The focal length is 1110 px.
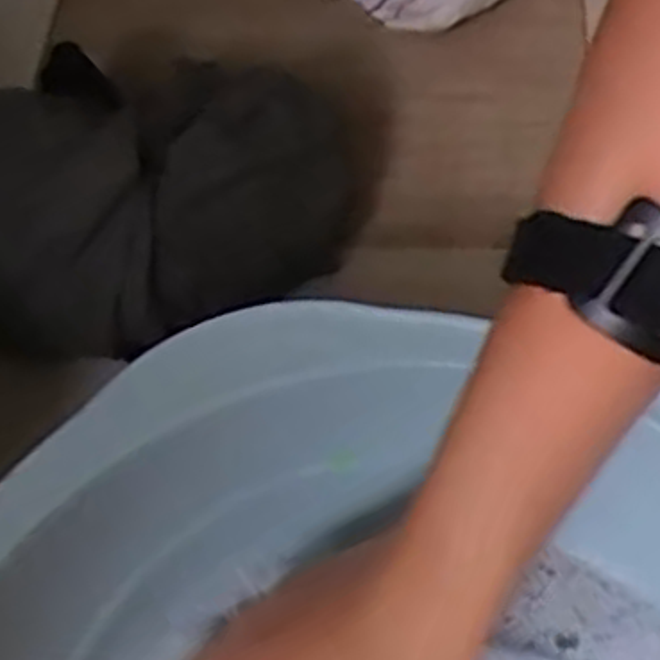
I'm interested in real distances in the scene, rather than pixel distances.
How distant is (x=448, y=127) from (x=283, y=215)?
0.131 m

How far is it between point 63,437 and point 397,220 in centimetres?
22.6

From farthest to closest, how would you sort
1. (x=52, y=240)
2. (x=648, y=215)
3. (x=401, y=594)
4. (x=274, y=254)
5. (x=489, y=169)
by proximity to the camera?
(x=489, y=169) > (x=274, y=254) > (x=52, y=240) > (x=401, y=594) > (x=648, y=215)

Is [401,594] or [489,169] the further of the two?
[489,169]

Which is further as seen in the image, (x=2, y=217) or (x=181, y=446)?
(x=2, y=217)

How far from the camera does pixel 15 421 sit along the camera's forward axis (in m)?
0.525

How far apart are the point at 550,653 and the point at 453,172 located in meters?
0.247

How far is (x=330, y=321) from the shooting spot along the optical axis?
37.7cm

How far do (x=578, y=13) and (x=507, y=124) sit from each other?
88 millimetres

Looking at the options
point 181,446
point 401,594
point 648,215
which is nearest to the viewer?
point 648,215

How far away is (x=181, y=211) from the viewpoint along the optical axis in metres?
0.450

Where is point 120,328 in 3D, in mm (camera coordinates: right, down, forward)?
(-86, -1, 471)

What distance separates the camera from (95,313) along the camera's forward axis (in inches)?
18.45

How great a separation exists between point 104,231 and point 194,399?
105 mm

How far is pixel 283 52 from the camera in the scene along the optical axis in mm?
610

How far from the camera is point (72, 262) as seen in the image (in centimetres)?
44.7

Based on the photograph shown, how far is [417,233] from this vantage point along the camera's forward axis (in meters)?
0.531

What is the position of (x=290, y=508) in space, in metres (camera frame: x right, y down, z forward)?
(-0.014, 0.065, 0.416)

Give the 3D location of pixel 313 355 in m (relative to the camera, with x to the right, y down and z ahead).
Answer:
(-0.005, 0.008, 0.374)

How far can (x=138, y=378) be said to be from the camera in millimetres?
369

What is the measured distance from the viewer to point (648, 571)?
1.290 feet

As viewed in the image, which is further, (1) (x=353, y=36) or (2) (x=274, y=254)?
(1) (x=353, y=36)

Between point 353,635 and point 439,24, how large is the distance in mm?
364
